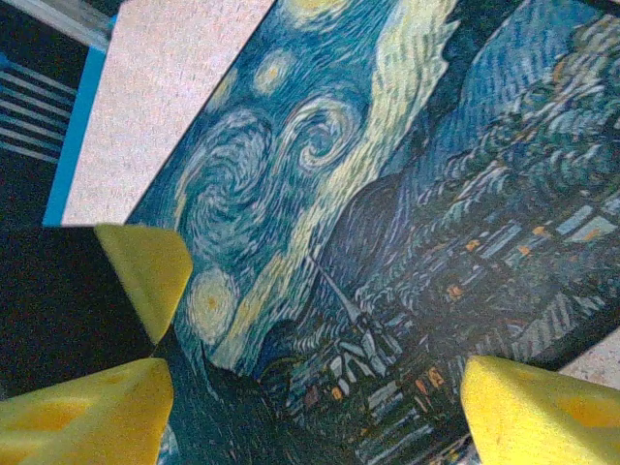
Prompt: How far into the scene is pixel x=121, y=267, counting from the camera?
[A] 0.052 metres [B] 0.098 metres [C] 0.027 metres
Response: B

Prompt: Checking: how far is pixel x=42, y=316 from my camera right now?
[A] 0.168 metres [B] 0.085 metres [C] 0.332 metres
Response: B

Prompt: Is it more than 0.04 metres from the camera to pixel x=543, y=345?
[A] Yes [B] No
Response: A

